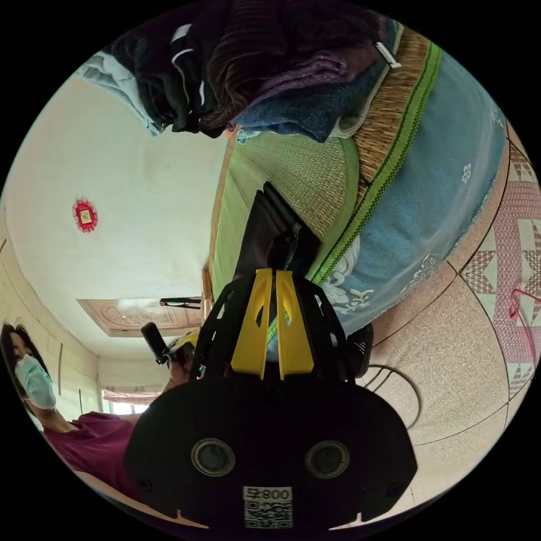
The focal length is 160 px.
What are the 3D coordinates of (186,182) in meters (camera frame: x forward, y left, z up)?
(0.930, 0.618, 0.652)

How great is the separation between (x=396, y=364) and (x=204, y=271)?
5.739 ft

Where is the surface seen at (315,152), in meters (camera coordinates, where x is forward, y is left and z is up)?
(0.172, -0.058, 0.163)

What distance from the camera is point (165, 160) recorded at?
2.462 ft

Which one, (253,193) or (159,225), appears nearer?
(253,193)

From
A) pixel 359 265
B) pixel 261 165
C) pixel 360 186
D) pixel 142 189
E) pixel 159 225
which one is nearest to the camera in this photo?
pixel 360 186

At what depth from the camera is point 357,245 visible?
152 mm

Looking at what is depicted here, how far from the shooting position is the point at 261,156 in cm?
34.5

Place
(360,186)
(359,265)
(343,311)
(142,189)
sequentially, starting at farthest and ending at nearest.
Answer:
(142,189)
(343,311)
(359,265)
(360,186)

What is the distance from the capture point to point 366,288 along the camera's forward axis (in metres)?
0.183

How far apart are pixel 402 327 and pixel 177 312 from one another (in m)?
2.592

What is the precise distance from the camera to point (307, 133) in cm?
11.1

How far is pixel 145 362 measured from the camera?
7.926 ft

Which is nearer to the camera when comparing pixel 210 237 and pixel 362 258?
pixel 362 258

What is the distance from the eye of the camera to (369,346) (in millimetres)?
641

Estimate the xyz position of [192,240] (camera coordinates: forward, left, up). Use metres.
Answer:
(1.296, 0.721, 0.301)

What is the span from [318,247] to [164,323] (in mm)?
2849

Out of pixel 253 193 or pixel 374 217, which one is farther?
pixel 253 193

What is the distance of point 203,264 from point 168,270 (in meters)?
0.373

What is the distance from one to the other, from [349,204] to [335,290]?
10.6 cm

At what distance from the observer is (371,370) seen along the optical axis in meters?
0.653

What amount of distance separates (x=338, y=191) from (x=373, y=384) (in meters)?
0.946

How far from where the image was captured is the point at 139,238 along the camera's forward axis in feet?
3.388
